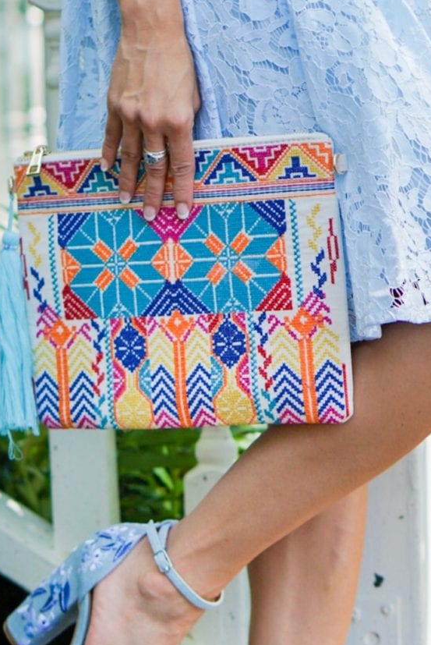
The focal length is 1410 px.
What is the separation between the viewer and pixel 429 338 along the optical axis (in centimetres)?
145

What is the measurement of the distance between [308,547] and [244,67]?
53 cm

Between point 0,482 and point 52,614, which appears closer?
point 52,614

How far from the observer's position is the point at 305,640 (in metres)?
1.58

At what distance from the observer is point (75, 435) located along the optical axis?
5.89ft

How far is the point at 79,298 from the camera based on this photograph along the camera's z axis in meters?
1.50

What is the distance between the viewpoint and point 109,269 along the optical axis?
149cm

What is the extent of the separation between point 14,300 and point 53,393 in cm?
11

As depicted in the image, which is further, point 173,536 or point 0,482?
point 0,482

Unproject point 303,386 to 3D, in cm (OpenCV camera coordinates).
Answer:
(9, 6, 142)

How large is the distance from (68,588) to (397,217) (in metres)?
0.56

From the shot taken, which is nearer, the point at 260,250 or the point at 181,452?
the point at 260,250

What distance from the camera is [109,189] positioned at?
1484 millimetres

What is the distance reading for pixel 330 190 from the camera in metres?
1.40

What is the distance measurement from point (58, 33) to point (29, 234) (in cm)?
41

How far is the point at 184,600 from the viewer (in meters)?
1.53

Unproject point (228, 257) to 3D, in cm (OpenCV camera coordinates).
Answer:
(1, -7, 144)

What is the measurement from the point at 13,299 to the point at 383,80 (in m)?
0.45

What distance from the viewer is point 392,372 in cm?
146

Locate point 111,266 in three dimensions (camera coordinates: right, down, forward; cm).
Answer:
(-11, -6, 149)

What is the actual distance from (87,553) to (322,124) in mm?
539
